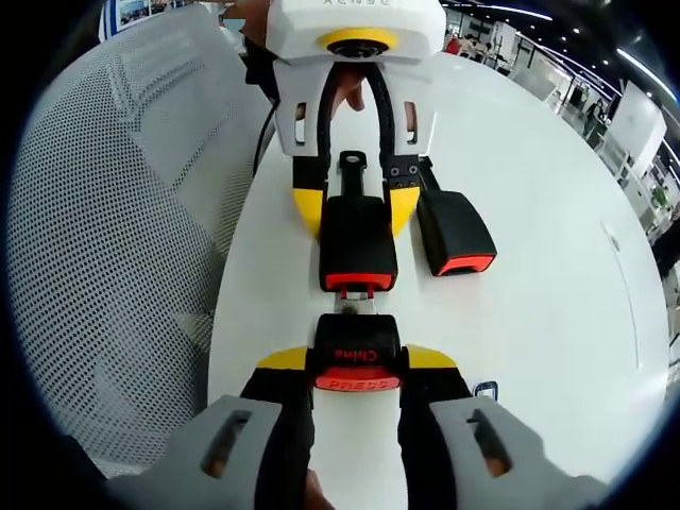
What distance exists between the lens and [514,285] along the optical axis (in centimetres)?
16.1

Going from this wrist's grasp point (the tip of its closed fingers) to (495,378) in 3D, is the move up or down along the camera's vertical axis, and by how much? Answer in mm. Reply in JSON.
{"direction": "down", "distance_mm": 29}

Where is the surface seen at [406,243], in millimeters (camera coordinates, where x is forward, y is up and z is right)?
(178, 10, 49)

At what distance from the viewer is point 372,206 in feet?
0.54

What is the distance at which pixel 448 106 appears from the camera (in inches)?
13.63

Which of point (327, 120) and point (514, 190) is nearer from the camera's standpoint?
point (327, 120)

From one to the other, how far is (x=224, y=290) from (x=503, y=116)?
61.9 centimetres

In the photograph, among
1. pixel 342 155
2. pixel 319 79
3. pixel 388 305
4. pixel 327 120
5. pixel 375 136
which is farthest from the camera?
pixel 375 136

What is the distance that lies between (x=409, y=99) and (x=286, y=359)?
15.3 cm

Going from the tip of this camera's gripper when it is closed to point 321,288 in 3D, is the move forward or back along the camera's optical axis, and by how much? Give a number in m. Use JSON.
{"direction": "forward", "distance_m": 0.028}

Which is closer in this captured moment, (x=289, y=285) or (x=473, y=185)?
(x=289, y=285)

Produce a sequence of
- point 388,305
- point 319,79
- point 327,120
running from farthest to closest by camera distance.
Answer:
1. point 388,305
2. point 327,120
3. point 319,79

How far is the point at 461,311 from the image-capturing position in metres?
0.15

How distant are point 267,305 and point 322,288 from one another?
0.135ft

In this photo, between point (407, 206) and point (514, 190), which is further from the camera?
point (514, 190)

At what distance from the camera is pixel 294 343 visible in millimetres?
136

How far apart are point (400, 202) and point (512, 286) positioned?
12.9 centimetres

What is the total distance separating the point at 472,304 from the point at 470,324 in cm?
1.7

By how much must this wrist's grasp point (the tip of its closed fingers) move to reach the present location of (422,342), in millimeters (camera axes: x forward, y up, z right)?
(13, 3, 47)

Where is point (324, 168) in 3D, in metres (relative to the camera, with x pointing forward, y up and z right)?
(0.131, 0.054, -0.013)

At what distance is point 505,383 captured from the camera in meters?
0.12

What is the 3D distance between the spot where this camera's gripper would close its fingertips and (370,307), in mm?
35

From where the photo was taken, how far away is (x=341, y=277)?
13.7 cm

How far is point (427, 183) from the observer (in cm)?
19.8

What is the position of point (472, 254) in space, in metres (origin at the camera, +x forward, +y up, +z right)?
(0.140, 0.001, 0.088)

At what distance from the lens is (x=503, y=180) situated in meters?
0.24

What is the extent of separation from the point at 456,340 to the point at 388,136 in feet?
0.47
